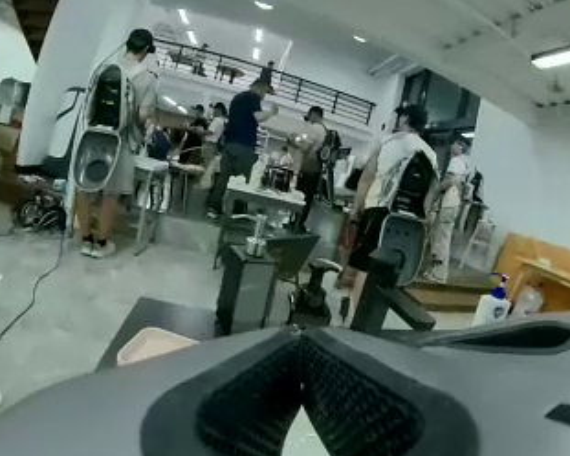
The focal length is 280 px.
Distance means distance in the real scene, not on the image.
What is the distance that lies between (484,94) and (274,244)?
3.272 metres

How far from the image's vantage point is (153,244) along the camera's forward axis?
256.2cm

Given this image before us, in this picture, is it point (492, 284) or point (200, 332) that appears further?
point (492, 284)

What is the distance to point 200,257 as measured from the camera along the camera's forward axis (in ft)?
8.593

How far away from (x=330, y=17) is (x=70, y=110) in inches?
115.65

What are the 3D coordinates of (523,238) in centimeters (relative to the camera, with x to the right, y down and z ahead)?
(317.6, 23.5, 301.0)

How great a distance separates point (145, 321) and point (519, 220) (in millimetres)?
4532

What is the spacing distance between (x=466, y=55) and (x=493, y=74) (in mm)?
835

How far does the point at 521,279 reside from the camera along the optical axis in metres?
2.580

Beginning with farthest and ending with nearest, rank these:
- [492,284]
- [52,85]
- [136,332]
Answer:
1. [492,284]
2. [52,85]
3. [136,332]

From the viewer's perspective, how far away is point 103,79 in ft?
5.220

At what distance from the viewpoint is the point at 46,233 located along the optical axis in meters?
2.005

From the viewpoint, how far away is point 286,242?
1588mm

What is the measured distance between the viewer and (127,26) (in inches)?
78.11

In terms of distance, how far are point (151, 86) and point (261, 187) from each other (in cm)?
129.9

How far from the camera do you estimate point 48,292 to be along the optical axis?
1378 mm

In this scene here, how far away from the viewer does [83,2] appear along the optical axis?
201.3 cm

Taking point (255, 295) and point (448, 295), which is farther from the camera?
point (448, 295)

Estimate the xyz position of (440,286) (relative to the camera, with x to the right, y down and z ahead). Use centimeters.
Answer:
(174.3, 69.9, 287.0)

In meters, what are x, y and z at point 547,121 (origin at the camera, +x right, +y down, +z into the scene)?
(3.687, -1.391, 2.769)

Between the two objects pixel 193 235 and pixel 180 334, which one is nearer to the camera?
pixel 180 334

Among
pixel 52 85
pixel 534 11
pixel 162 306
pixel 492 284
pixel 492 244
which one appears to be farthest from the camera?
pixel 492 244

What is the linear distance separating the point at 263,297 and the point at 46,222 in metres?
2.625
